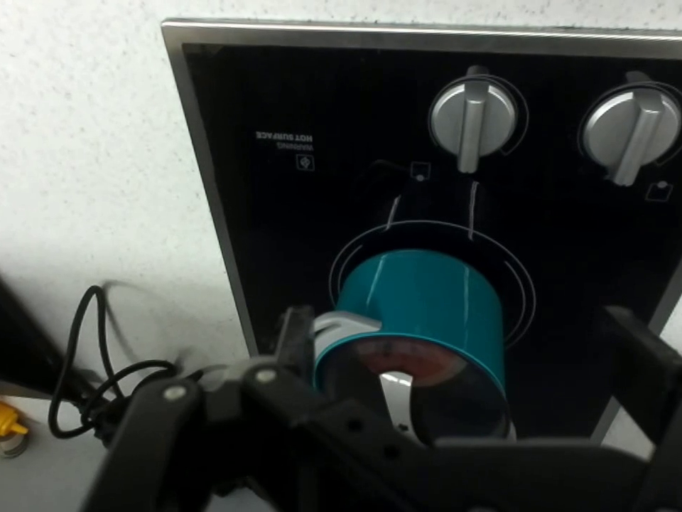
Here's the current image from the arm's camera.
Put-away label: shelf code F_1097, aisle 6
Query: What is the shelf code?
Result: The shelf code is F_1097.
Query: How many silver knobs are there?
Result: There are two silver knobs.
Query: Given point 241,291 and the stove plate at 320,93, return the one farther from the camera.
Result: Point 241,291
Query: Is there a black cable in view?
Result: Yes, a black cable is looped on the left side.
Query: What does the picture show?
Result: A teal pot with a clear lid sits on a black cooktop set in a speckled white counter, with dark gripper parts in the foreground.
